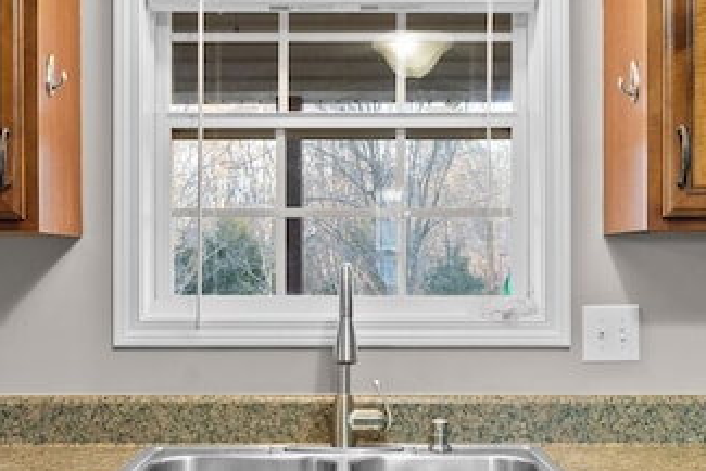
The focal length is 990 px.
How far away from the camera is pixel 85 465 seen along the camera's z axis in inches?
73.6

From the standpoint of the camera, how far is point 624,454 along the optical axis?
1.98 metres

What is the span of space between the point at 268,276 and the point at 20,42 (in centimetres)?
75

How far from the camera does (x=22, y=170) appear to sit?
5.85 feet

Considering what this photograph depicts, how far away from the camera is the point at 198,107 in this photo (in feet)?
7.23

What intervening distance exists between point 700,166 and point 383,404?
783 mm

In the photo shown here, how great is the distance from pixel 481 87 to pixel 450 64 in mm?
87

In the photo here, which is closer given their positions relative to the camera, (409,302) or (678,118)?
(678,118)

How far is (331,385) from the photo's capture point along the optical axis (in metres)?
2.12

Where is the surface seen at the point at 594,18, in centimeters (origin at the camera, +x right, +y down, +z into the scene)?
(52, -46, 215)

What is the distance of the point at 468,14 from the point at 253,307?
0.82 meters

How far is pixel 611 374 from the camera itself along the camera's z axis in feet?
6.95

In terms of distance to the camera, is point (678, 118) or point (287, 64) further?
point (287, 64)

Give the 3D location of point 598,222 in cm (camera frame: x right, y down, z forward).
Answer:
(53, -3, 214)

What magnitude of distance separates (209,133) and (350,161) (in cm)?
32

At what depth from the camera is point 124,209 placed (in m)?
2.13

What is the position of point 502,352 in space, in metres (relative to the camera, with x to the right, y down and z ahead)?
(0.32, 0.25, 2.13)

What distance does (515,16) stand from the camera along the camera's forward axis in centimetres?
224

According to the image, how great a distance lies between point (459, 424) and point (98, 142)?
98 cm

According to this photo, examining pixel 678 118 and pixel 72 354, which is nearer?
pixel 678 118

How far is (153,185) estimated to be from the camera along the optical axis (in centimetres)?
218
